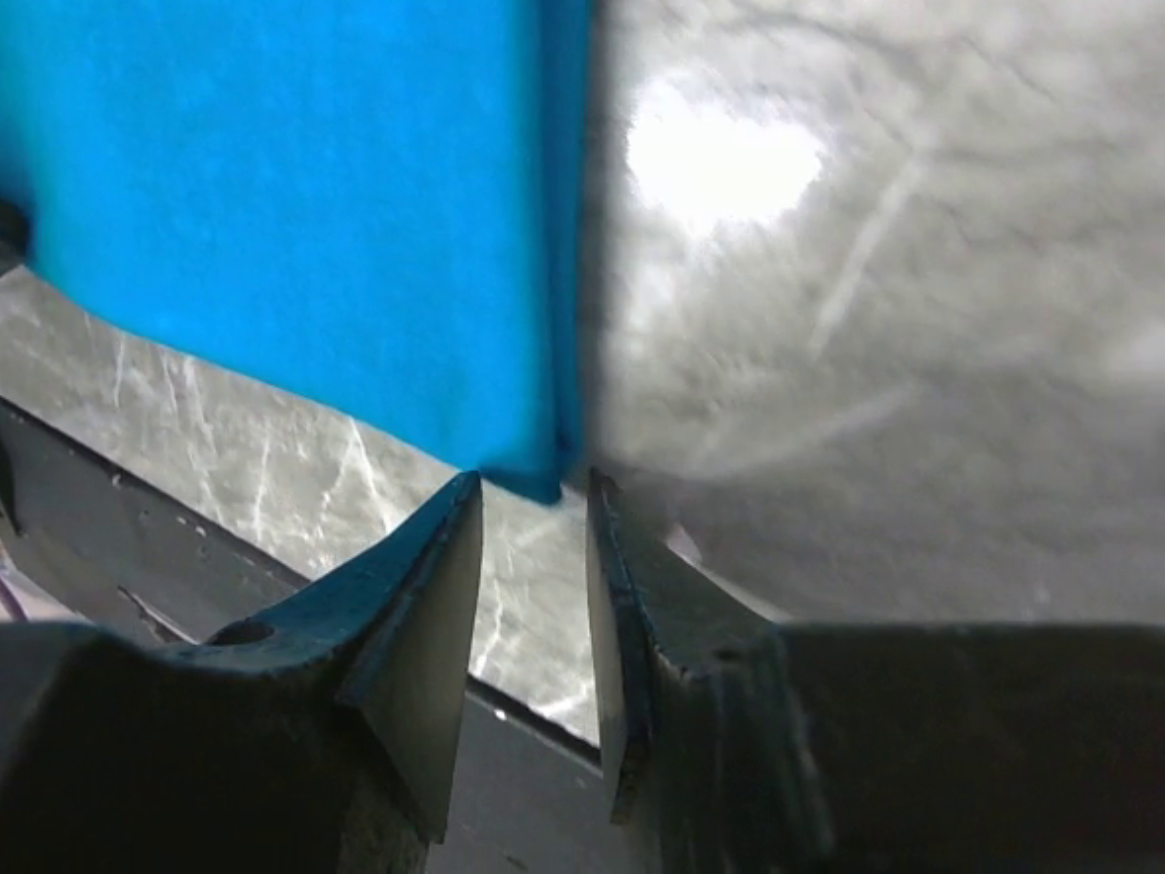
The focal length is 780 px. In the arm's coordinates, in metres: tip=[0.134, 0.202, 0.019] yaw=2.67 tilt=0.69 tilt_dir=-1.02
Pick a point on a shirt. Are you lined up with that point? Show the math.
Shirt: pixel (285, 163)
Going straight down, the gripper lands at: (532, 491)
Error right in the picture ≈ -0.050 m
Error up in the picture ≈ 0.056 m
Picture right, in the arm's axes = (cos(yaw), sin(yaw)) = (cos(2.67), sin(2.67)) = (-0.891, 0.454)
Picture up, in the arm's axes = (-sin(yaw), cos(yaw)) = (-0.454, -0.891)
Move = error right * picture right + error up * picture up = -0.050 * (-0.891, 0.454) + 0.056 * (-0.454, -0.891) = (0.019, -0.073) m
Target = tip + move = (0.134, 0.202) + (0.019, -0.073) = (0.153, 0.129) m
Distance to move = sqrt(0.019^2 + (-0.073)^2) = 0.075 m
Lined up (within 0.02 m)? 0.075 >= 0.02, so no
